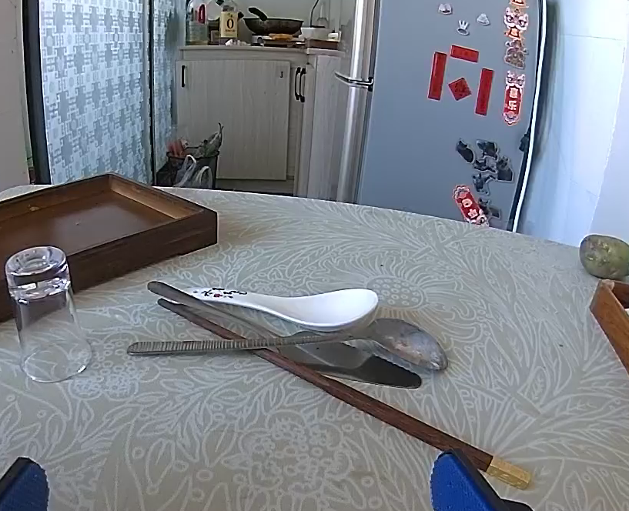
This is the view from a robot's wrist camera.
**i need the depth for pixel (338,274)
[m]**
0.37 meters

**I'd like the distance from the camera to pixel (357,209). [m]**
0.51 meters

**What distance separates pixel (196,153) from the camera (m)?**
1.93 meters

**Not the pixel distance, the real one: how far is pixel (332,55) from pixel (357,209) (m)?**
0.89 meters

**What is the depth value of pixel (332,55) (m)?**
1.24 meters

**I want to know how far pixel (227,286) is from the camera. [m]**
0.33 meters

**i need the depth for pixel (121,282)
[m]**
0.32 meters

